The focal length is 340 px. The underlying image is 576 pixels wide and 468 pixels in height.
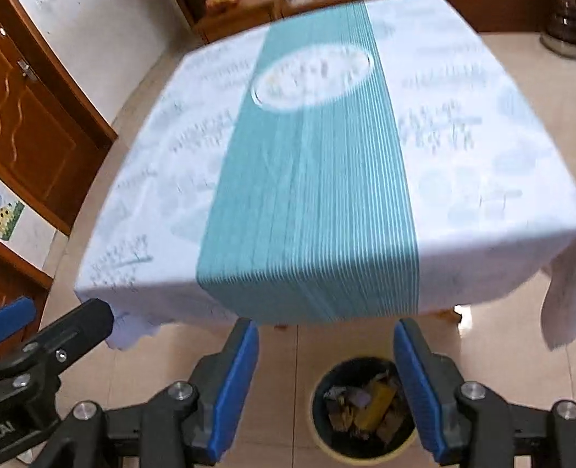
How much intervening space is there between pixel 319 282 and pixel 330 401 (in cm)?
48.1

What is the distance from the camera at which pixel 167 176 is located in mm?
475

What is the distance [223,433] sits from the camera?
0.251 feet

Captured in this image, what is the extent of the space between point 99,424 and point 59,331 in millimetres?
59

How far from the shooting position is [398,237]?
0.959 ft

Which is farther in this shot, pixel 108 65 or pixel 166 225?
pixel 108 65

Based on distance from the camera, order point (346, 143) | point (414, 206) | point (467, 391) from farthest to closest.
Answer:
point (346, 143), point (414, 206), point (467, 391)

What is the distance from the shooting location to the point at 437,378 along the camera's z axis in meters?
0.083

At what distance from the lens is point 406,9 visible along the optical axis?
1.791 ft

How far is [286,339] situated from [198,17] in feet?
11.676

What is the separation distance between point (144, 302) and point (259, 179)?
21.7 cm

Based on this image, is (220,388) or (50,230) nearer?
(220,388)

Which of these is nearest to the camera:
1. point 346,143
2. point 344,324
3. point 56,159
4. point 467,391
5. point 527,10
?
point 467,391

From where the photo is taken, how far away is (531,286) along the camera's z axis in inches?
30.13

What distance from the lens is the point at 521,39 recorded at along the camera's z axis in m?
1.381

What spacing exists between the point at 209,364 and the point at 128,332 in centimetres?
48.7

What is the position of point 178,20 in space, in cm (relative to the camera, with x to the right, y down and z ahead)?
(-126.7, -232.8, 302.0)

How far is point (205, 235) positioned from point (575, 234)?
1.282ft

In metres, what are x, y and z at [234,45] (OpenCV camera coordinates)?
(-0.133, -0.430, 0.683)

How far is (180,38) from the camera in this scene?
304.6cm

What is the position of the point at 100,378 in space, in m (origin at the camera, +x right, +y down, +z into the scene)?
(-0.782, 0.577, 1.135)

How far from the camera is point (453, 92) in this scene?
370mm

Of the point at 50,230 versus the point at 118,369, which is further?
the point at 50,230
